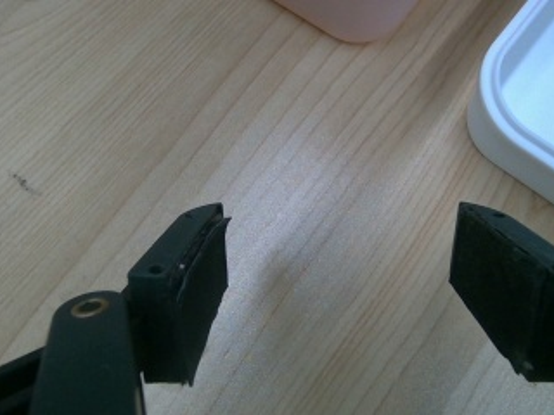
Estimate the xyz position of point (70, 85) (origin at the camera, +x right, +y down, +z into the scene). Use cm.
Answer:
(-9.0, -5.3, 17.0)

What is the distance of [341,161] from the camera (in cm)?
14.8

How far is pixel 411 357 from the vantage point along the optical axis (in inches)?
5.12

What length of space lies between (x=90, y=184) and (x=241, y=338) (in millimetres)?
88

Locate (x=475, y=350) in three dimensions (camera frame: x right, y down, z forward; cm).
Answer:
(7.0, 5.1, 12.8)

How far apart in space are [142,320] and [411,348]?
3.90 inches

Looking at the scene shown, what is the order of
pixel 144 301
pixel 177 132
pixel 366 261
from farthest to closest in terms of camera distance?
pixel 177 132 > pixel 366 261 > pixel 144 301

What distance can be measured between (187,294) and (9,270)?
4.71 inches

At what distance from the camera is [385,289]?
13.6 centimetres

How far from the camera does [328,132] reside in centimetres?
15.1

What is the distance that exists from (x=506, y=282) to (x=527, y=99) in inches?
4.19

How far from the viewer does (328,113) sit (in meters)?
0.153

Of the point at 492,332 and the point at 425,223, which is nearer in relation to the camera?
the point at 492,332

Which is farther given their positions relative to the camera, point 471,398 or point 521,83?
point 521,83

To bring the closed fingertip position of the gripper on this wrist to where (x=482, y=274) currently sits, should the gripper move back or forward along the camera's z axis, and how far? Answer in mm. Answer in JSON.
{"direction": "back", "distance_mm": 28}

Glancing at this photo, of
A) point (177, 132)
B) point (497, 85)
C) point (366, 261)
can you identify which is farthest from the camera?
point (177, 132)

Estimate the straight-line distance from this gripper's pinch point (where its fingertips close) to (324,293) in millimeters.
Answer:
35

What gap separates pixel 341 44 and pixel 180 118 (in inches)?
2.97

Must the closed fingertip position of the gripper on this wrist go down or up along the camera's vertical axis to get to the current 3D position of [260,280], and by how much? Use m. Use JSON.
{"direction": "down", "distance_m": 0.020}

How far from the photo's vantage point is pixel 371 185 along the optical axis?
5.70 inches

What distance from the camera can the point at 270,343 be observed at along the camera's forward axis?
137 mm

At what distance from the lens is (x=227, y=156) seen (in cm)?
15.4

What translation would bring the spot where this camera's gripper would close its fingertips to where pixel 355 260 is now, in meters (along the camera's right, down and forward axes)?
(0.013, 0.012, 0.027)

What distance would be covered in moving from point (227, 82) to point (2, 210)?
0.106 meters

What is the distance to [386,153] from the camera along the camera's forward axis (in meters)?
0.147

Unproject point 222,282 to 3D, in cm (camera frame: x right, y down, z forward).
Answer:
(-1.4, 1.9, 9.8)

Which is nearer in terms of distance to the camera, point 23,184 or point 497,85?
point 497,85
